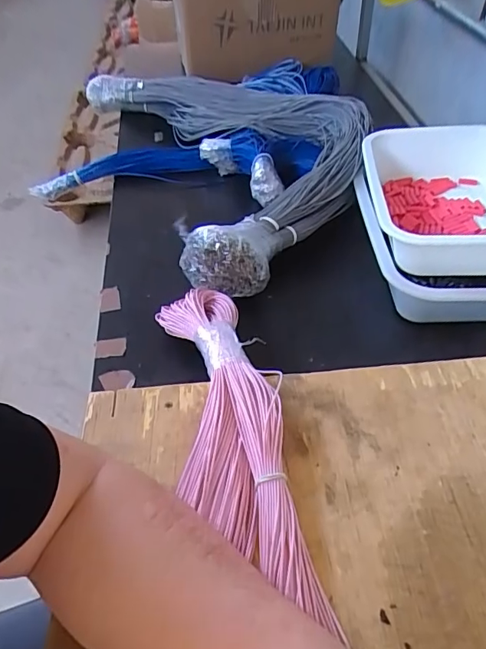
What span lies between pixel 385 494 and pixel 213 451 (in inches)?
6.03

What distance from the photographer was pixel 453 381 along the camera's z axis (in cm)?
48.8

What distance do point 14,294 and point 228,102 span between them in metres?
1.122

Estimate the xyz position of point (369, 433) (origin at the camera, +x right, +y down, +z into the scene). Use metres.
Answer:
(0.118, 0.102, 0.453)

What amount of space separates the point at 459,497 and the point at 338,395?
138 mm

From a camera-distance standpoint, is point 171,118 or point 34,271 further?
point 34,271

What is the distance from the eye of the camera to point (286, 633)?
10.66 inches

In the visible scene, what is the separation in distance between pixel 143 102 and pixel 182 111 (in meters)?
0.108

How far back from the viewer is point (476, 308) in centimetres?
56.6

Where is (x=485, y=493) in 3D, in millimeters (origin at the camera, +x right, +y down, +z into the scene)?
(205, 143, 408)

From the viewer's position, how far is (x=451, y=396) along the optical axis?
1.563 ft

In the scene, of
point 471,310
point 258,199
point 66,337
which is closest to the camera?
point 471,310

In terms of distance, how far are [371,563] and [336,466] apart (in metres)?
0.083

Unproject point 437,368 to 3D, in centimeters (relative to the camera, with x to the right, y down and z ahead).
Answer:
(20.3, 4.6, 50.4)

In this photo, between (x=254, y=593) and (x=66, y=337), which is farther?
(x=66, y=337)

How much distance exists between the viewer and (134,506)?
327 millimetres

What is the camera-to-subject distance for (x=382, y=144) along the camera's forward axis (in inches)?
28.04

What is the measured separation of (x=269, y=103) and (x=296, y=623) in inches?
33.46

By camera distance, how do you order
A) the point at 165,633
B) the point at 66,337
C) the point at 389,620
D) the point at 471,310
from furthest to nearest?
1. the point at 66,337
2. the point at 471,310
3. the point at 389,620
4. the point at 165,633

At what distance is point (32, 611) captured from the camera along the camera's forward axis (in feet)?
1.528

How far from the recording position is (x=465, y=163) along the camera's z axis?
716 mm

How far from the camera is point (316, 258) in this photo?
69.7 cm
